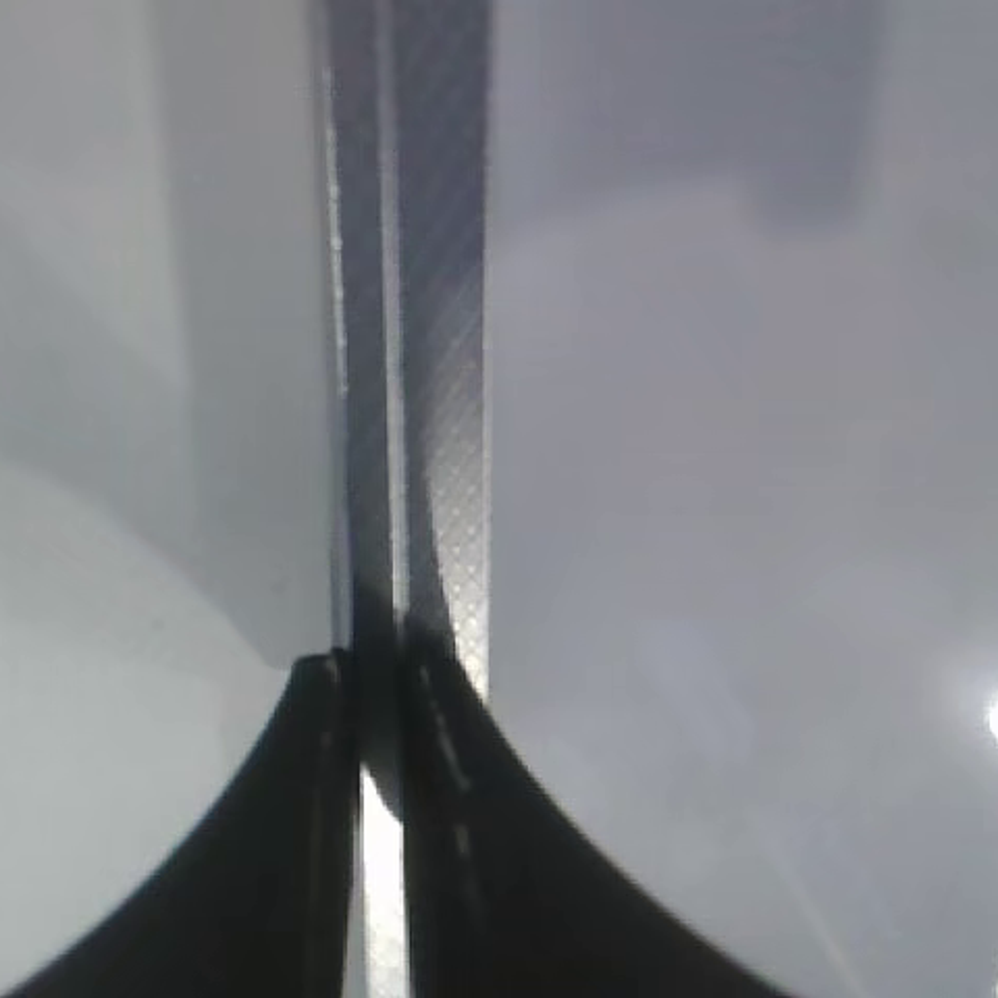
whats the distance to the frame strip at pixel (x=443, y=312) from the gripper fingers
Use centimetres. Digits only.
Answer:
5.4
